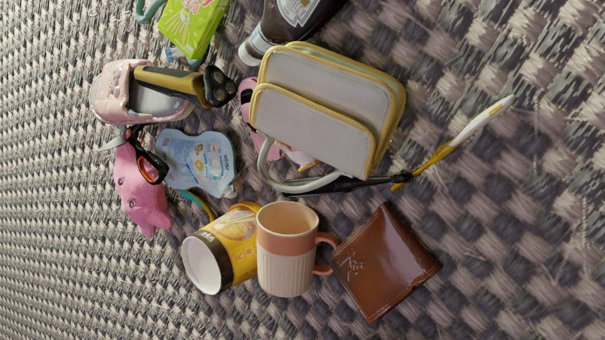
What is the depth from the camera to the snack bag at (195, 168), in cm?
92.5
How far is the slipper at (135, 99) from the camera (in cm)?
95.1
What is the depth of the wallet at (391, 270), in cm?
69.6
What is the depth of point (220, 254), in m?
0.801
